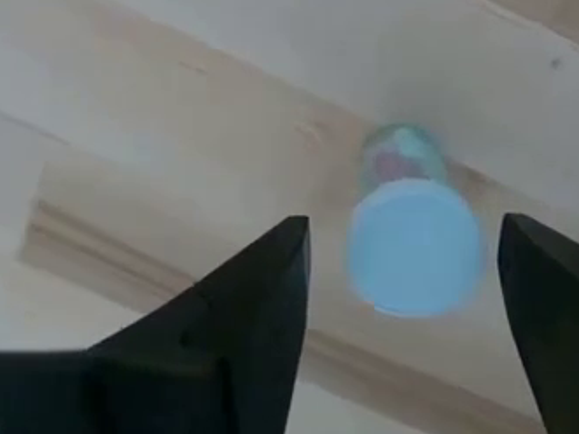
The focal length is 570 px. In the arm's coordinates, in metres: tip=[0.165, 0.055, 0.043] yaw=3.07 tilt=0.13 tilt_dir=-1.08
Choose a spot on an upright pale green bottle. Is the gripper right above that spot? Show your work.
Upright pale green bottle: pixel (411, 242)
Spot straight below the gripper: (406, 238)
Gap right in the image ≈ 0.001 m
Gap up in the image ≈ 0.001 m
Image right, in the arm's axes = (cos(yaw), sin(yaw)) = (cos(3.07), sin(3.07)) = (-0.997, 0.072)
Image up, in the arm's axes = (-sin(yaw), cos(yaw)) = (-0.072, -0.997)
Move = gap right × image right + gap up × image up = 0.001 × (-0.997, 0.072) + 0.001 × (-0.072, -0.997) = (-0.001, -0.001) m
Goal = tip + move = (0.165, 0.055) + (-0.001, -0.001) = (0.164, 0.054) m
Length of the move = √((-0.001)² + (-0.001)²) = 0.001 m
Lined up (within 0.02 m)? 0.001 < 0.02, so yes
